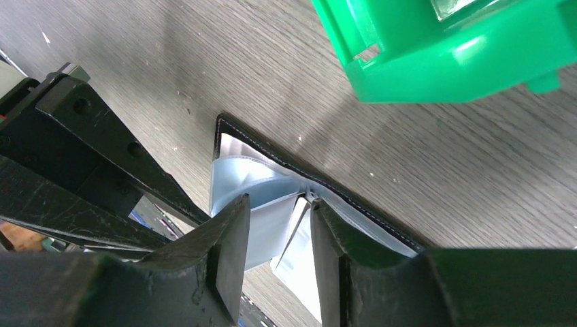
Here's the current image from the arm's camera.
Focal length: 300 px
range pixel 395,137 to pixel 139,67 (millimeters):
198
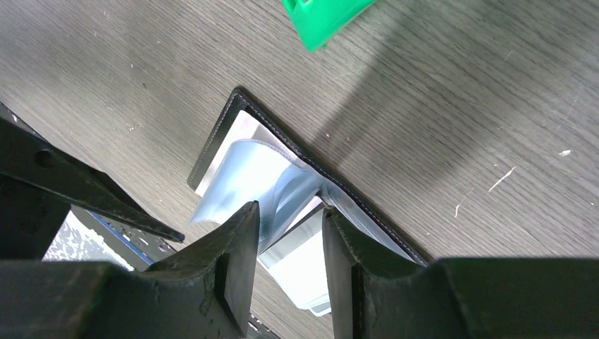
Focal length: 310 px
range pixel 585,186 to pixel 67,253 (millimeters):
624
